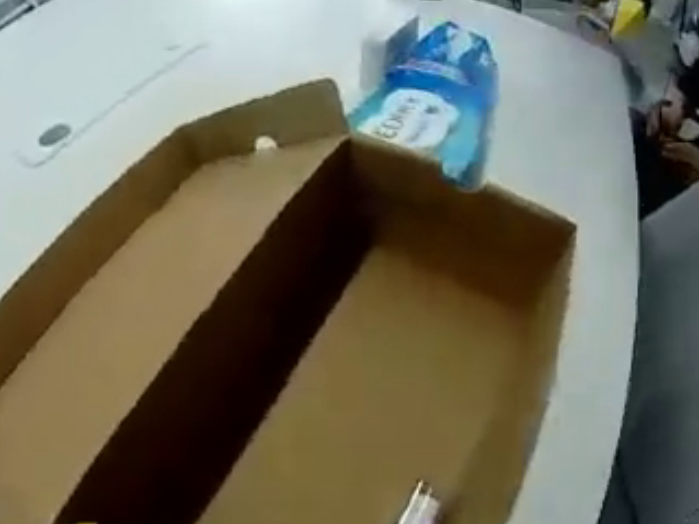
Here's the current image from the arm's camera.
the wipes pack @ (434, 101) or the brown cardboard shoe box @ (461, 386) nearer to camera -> The brown cardboard shoe box
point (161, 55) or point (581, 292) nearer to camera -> Point (581, 292)
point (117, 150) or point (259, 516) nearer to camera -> Point (259, 516)
